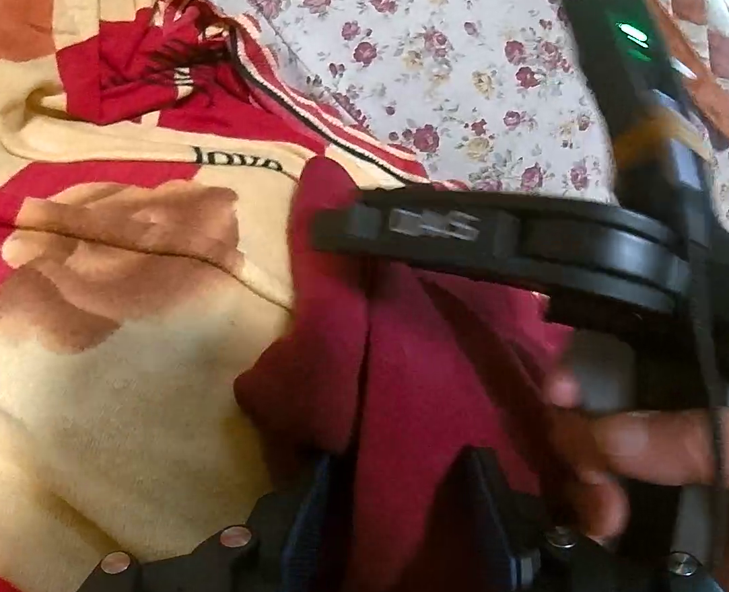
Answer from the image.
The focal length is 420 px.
I'd like to know the distance between pixel 350,514 and the floral sheet @ 401,0. (Unit: inches) Say it as you would aloud.
fifteen inches

What's the distance from my viewpoint to the floral sheet @ 401,0 (inches)? Say it as you would aloud.
twelve inches

Work out whether pixel 350,514 or pixel 517,526 is the more distant one.
pixel 350,514

Let me know the depth of pixel 559,227. (Unit: inches) Say it as you would aloud.
three inches

